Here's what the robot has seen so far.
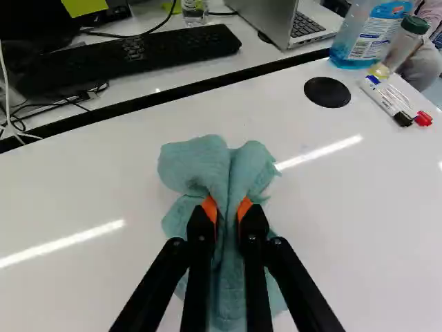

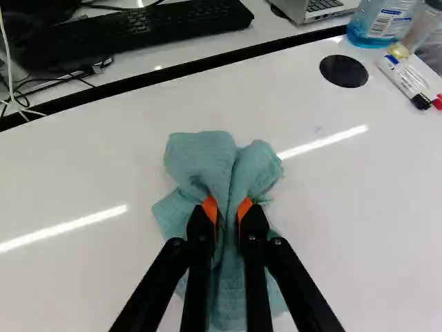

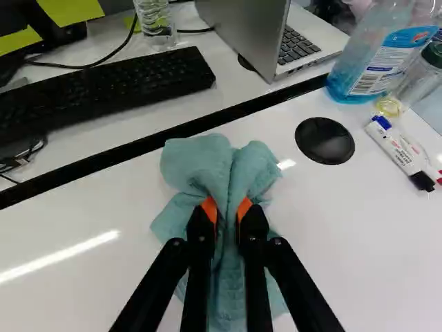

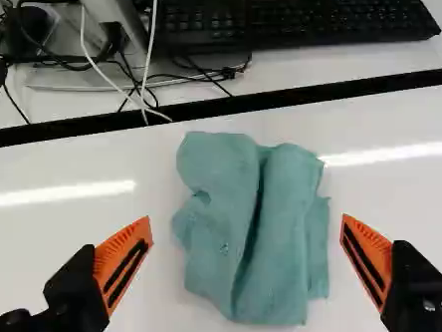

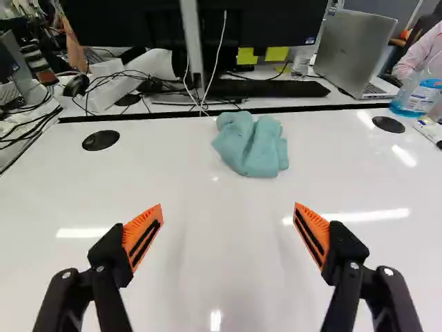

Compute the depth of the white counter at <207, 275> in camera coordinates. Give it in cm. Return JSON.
{"answer_cm": 22.8}
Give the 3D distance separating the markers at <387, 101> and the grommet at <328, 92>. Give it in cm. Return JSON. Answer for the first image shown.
{"answer_cm": 10.2}
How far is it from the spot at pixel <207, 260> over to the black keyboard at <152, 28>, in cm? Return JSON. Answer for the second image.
{"answer_cm": 40.1}
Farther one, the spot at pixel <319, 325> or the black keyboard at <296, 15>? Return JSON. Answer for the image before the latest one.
{"answer": "black keyboard at <296, 15>"}
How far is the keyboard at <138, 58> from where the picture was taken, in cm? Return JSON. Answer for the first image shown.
{"answer_cm": 32.2}
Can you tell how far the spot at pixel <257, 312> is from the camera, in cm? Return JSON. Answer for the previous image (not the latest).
{"answer_cm": 24.3}
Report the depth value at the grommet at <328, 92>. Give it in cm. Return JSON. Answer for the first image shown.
{"answer_cm": 32.4}
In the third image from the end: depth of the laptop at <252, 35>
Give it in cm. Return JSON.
{"answer_cm": 27.4}
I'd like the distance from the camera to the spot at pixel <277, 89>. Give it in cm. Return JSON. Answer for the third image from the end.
{"answer_cm": 30.0}
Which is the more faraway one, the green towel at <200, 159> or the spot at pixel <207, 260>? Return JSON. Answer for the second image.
{"answer": "green towel at <200, 159>"}
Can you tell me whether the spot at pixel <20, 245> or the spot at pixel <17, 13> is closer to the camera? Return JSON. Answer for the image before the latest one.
{"answer": "spot at pixel <20, 245>"}
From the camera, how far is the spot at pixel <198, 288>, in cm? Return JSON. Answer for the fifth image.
{"answer_cm": 21.9}
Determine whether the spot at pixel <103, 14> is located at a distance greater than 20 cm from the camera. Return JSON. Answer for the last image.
{"answer": true}
